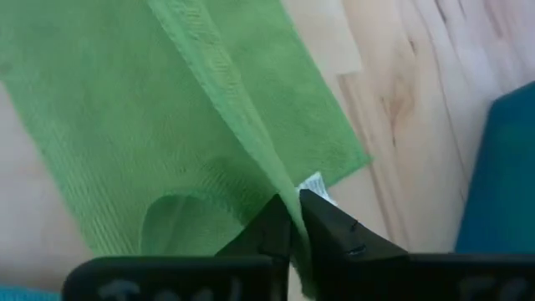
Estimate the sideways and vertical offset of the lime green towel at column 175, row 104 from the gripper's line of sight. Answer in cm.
Getting the TCP in line with the lime green towel takes 5.9 cm to the left and 2.9 cm up.
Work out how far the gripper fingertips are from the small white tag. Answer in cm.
The distance separating the small white tag from the fingertips is 4.9 cm.
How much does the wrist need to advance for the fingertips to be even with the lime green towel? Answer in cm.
The along-axis distance from the fingertips to the lime green towel works out to 4.5 cm.
